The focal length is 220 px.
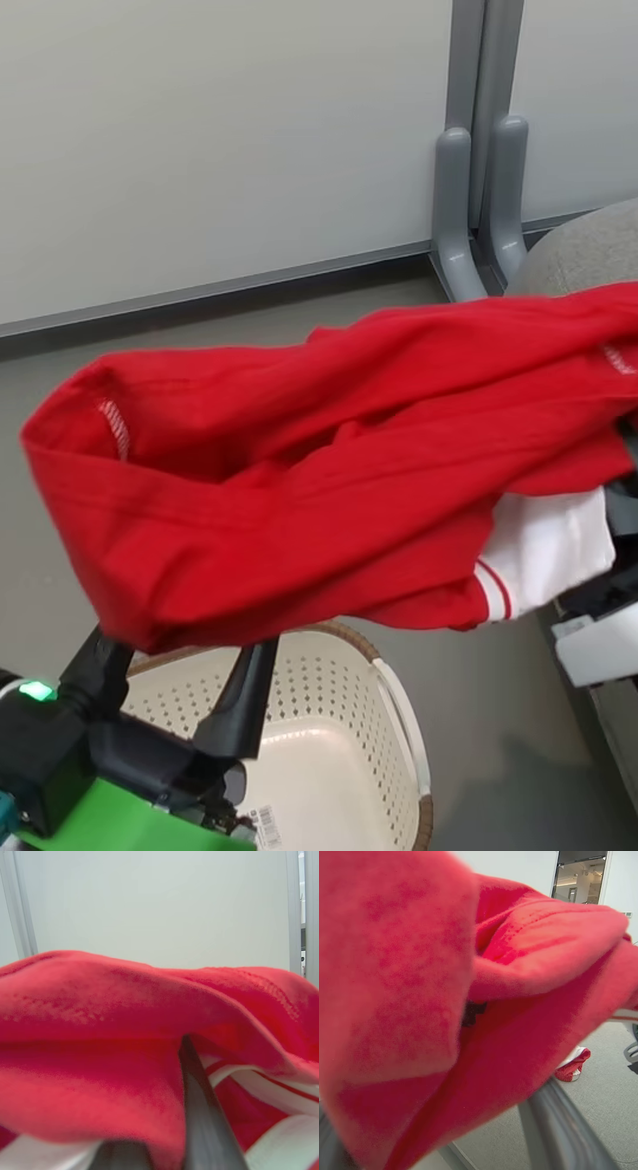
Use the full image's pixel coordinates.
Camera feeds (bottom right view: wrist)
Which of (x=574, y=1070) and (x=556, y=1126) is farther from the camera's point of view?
(x=574, y=1070)

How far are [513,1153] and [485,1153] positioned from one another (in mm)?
86

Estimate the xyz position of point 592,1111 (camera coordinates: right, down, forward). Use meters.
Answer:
(0.213, 0.192, 0.448)

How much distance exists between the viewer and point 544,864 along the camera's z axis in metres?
1.316

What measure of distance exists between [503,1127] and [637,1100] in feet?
0.918

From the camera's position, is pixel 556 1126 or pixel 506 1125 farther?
pixel 506 1125

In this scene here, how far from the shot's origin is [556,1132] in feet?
0.192

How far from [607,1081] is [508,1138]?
0.265m

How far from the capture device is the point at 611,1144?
39.7 centimetres

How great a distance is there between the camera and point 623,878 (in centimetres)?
359.6

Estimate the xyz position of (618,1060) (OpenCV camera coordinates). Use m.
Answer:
(0.378, 0.135, 0.653)

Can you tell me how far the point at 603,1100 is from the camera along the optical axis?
0.482 meters

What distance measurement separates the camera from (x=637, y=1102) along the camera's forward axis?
49.0 cm

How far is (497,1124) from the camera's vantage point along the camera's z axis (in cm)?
48.1

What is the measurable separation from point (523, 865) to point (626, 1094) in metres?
1.163

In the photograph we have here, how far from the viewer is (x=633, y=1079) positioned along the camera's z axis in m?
0.565
